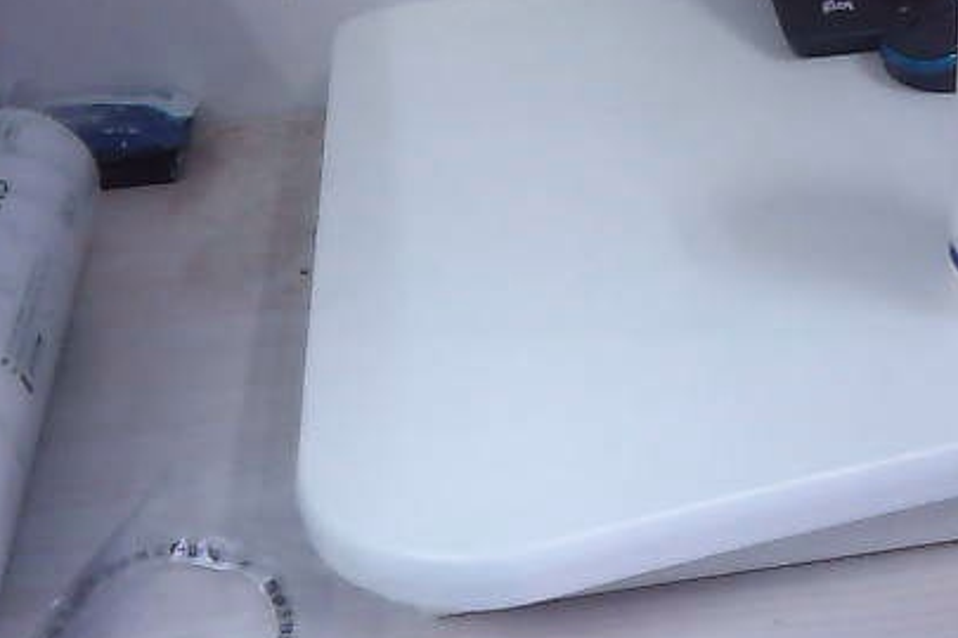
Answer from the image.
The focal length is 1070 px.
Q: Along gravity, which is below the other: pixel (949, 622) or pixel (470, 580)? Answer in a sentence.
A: Pixel (949, 622) is lower.
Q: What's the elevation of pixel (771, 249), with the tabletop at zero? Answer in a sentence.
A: Its height is 5.7 cm.
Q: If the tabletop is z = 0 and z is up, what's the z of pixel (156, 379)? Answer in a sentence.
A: It's 0.0 cm up.
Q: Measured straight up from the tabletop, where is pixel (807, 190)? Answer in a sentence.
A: Its height is 5.7 cm.
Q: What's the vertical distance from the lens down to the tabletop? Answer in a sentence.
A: It's 22.0 cm up.
